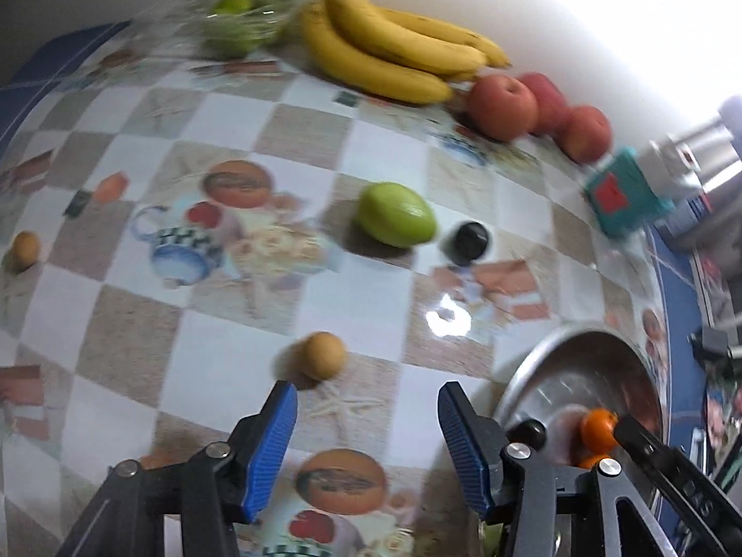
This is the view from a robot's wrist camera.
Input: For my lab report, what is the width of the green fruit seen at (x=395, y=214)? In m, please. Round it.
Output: Close to 0.05 meters.
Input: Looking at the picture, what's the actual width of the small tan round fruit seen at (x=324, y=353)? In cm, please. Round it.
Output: 2 centimeters
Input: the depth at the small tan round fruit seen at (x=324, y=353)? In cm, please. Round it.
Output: 16 centimeters from the camera.
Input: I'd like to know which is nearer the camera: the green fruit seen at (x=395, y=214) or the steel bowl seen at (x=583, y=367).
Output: The green fruit is nearer.
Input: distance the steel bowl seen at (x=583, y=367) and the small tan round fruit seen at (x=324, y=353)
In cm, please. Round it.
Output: Around 21 centimeters, point to point.
